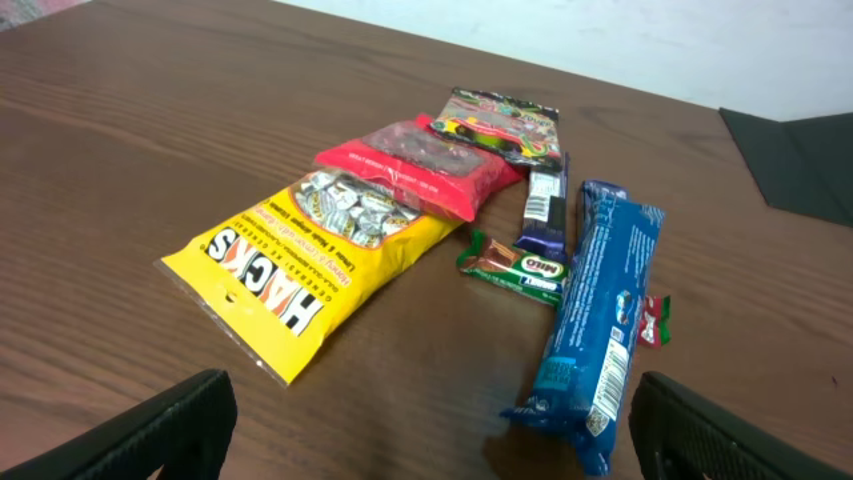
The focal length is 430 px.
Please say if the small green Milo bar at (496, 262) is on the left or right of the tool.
Right.
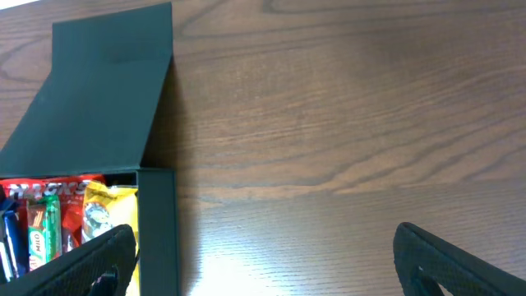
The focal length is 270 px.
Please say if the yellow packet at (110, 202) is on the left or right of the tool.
Left.
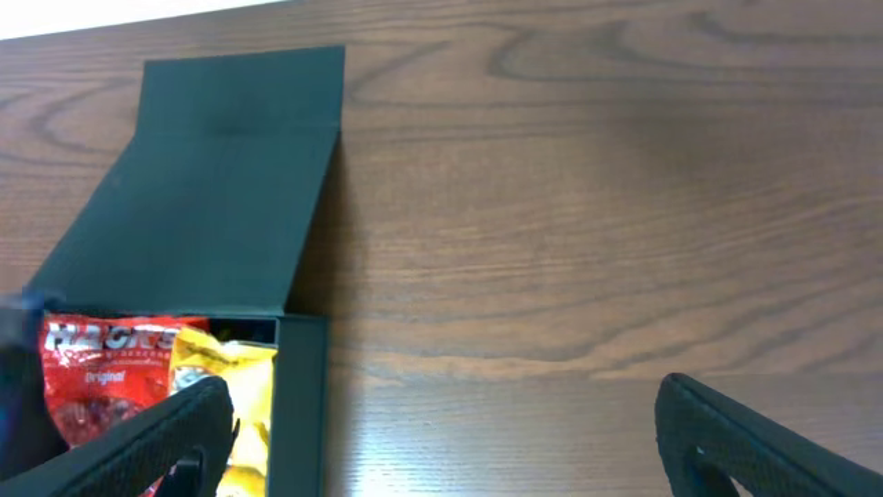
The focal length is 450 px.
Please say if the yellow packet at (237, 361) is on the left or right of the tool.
Left.
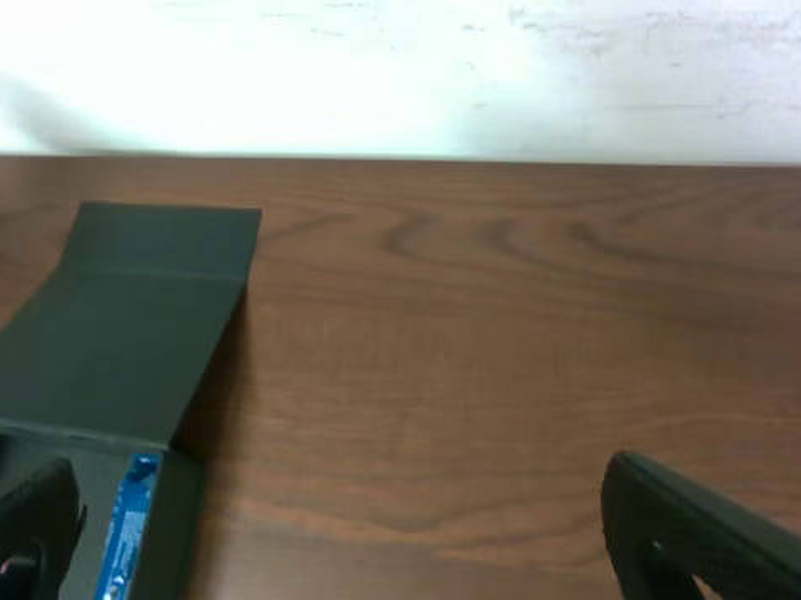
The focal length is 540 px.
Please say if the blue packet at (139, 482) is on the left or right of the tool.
Left.
